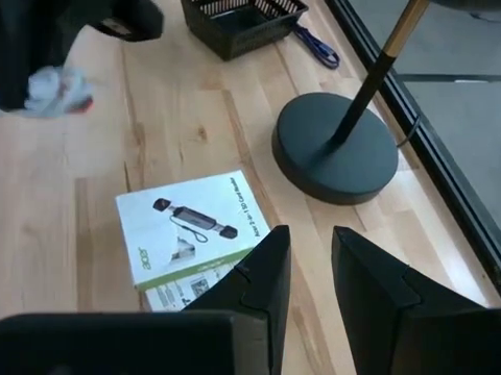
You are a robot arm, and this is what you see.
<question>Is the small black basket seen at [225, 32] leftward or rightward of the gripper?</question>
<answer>Left, no doubt.</answer>
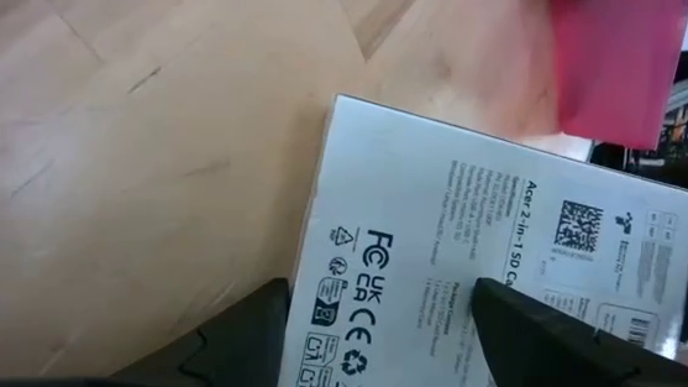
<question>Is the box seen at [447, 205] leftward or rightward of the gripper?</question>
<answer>Right, no doubt.</answer>
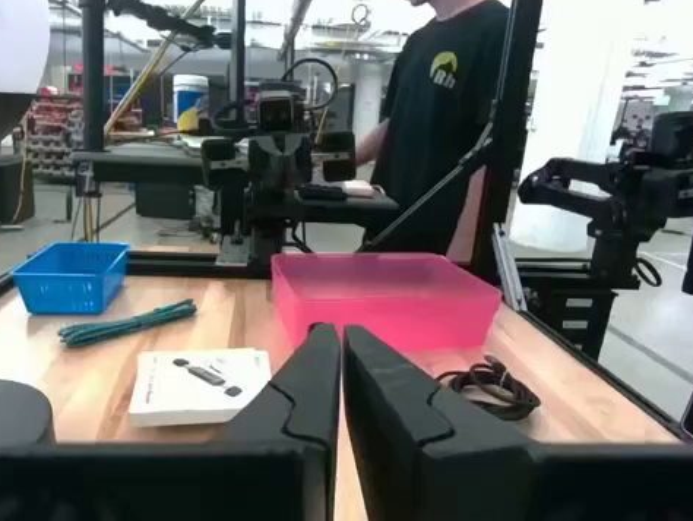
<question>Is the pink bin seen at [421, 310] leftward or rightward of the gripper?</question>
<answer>Right, no doubt.</answer>
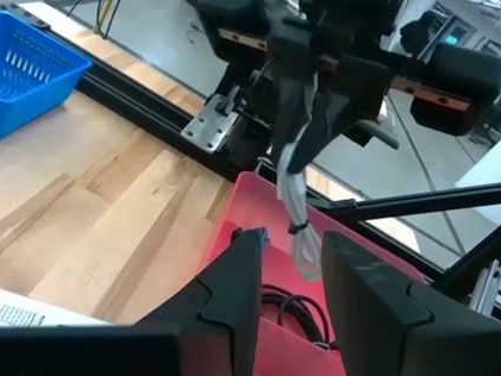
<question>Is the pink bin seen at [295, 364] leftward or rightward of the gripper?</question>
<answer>Right, no doubt.</answer>
